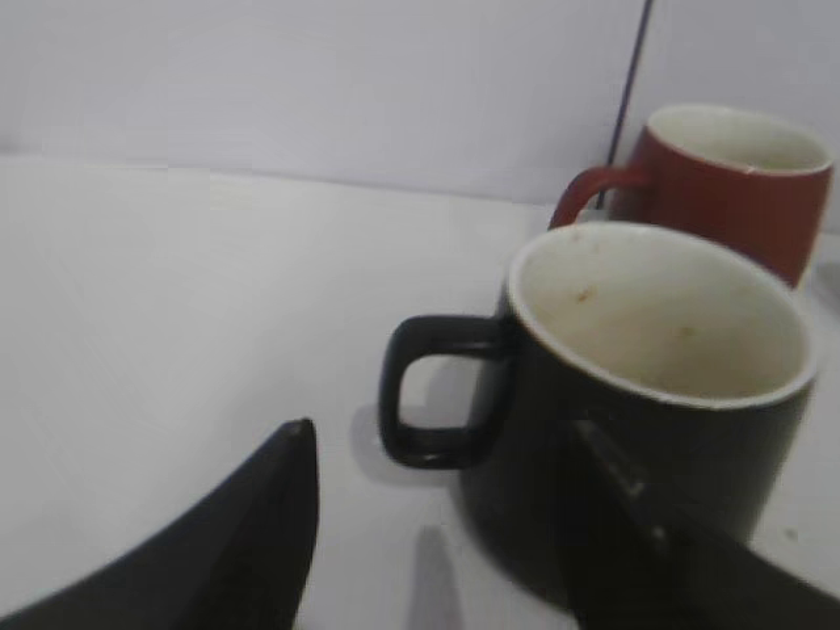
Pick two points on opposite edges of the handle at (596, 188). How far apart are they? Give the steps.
True size ≈ 3.8 cm
Opposite edges: (557, 207), (638, 169)
Size in the image = sqrt((638 - 557)^2 + (207 - 169)^2) = 89 px
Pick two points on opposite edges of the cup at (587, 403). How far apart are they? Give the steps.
True size ≈ 11.8 cm
Opposite edges: (398, 461), (810, 336)
Size in the image = sqrt((810 - 398)^2 + (461 - 336)^2) = 431 px
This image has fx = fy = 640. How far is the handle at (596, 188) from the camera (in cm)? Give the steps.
Depth = focal length * true size / size in the image = 640 * 3.8 / 89 = 27.3 cm
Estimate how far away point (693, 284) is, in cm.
20.6
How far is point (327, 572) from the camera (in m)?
0.190
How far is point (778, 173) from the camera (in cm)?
25.9
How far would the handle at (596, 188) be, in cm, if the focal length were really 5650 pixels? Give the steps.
Depth = focal length * true size / size in the image = 5650 * 3.8 / 89 = 241.2 cm
